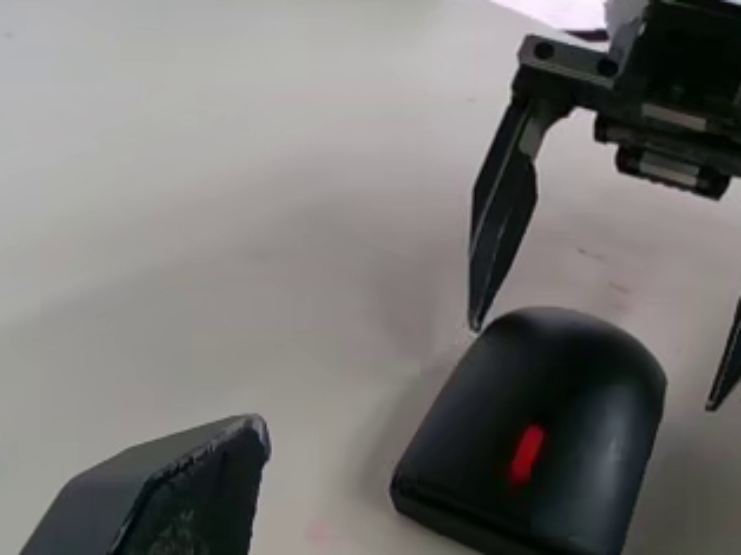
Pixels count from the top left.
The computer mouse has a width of 6 centimetres.
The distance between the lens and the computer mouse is 23 centimetres.
